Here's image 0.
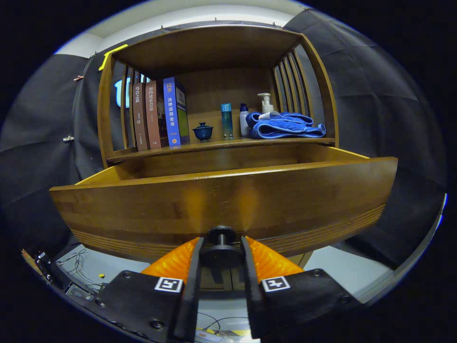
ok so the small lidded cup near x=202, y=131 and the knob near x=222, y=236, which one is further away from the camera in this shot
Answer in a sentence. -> The more distant is the small lidded cup.
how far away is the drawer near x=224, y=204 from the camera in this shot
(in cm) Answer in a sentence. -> That's 12.8 cm.
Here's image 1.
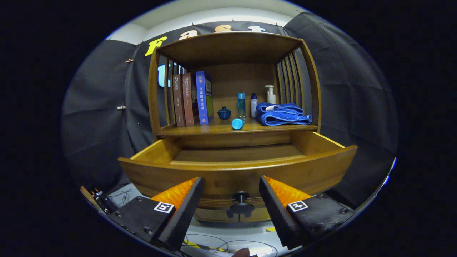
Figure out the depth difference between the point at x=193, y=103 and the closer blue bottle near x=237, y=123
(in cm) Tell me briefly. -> 14.9 cm more distance.
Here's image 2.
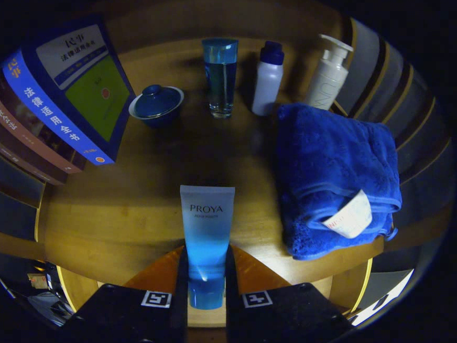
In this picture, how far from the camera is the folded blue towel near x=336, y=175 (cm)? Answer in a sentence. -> It's about 11.5 cm away.
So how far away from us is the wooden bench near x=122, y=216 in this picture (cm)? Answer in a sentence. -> The wooden bench near x=122, y=216 sits about 16.0 cm away.
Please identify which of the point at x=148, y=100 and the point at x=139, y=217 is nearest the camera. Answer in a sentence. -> The point at x=139, y=217 is closer to the camera.
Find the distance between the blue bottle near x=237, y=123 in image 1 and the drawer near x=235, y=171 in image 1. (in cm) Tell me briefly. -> Roughly 20.5 cm.
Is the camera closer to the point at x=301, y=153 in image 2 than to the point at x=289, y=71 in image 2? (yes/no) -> yes
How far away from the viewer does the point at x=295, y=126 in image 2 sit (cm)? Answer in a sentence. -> That's 14.2 cm.
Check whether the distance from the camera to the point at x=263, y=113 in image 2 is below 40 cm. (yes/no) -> yes
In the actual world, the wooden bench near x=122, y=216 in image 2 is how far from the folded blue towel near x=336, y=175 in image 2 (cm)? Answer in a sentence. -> That's roughly 21.6 cm.
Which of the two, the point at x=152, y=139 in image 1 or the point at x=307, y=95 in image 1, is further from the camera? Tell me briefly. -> The point at x=152, y=139 in image 1, I'd say.
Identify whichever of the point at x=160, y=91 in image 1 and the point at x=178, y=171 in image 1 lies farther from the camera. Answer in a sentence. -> My answer is the point at x=160, y=91 in image 1.
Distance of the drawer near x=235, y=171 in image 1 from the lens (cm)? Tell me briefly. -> Roughly 14.5 cm.
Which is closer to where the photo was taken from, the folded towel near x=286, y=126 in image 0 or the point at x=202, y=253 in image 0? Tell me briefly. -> The point at x=202, y=253 in image 0, I think.
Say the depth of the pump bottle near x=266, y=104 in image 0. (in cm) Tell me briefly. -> Roughly 50.1 cm.
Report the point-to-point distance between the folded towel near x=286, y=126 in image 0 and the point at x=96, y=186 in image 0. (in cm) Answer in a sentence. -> The distance is about 35.3 cm.
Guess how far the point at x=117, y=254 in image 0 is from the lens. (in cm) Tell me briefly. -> Depth: 13.7 cm.
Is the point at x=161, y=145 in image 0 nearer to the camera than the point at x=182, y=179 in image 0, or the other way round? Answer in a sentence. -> The point at x=182, y=179 in image 0 is closer.
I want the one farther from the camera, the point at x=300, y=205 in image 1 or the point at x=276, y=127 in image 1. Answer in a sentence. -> The point at x=276, y=127 in image 1 is further.
